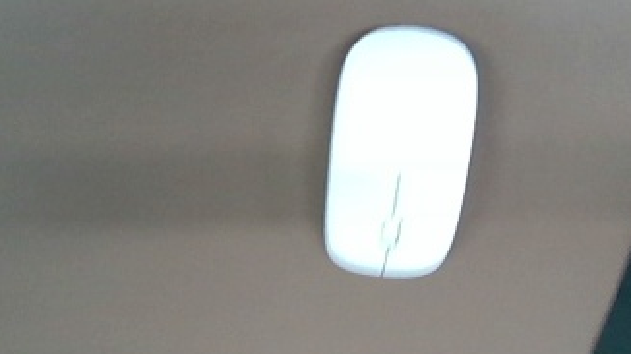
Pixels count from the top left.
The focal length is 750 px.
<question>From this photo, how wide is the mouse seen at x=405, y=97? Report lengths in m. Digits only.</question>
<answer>0.058</answer>
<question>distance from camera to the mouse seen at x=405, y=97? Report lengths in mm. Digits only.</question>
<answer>307</answer>
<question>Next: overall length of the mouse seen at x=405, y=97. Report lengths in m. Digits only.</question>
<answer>0.115</answer>
